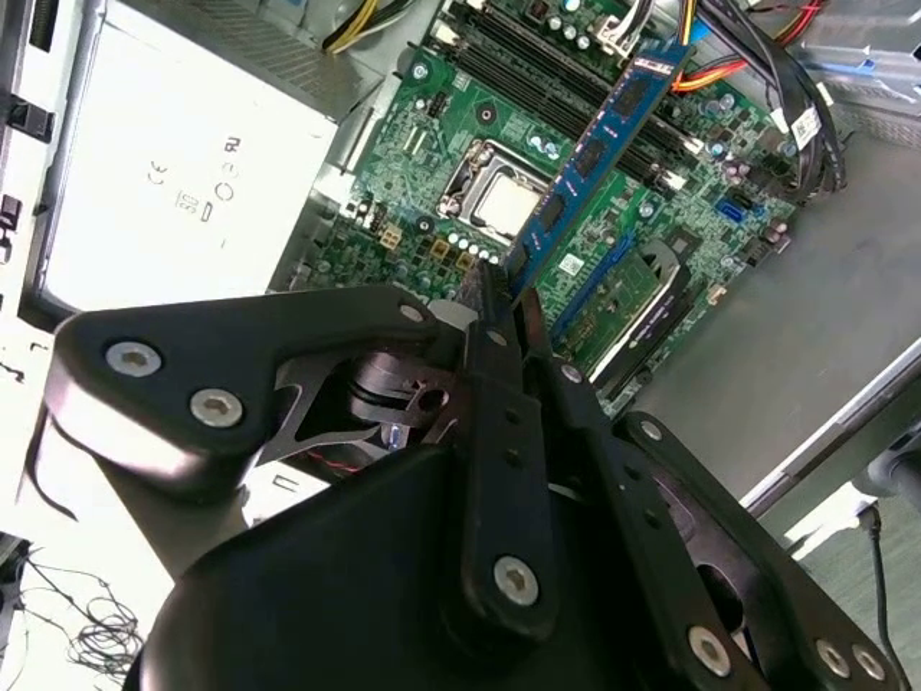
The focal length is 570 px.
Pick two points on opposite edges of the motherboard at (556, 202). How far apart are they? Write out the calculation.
True span: about 23.8 cm
Opposite edges: (389, 110), (722, 294)
Span in pixels = sqrt((722 - 389)^2 + (294 - 110)^2) = 380 px
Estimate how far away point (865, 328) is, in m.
0.273
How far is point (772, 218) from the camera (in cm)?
34.9
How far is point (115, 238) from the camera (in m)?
0.208
